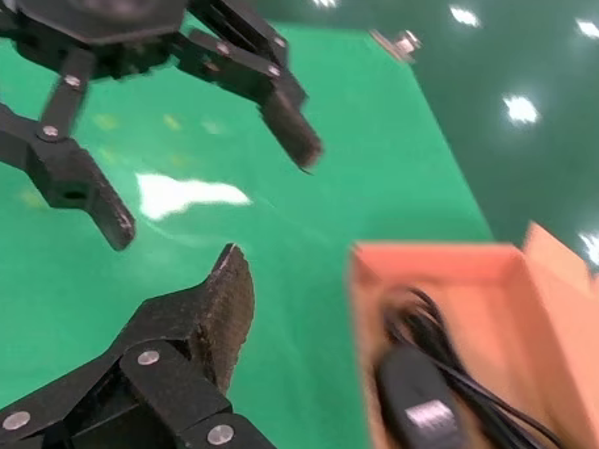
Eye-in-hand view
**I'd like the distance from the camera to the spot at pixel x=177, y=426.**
3.4 inches.

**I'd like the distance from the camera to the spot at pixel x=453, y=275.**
22.5 inches.

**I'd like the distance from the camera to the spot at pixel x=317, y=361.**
19.8 inches.

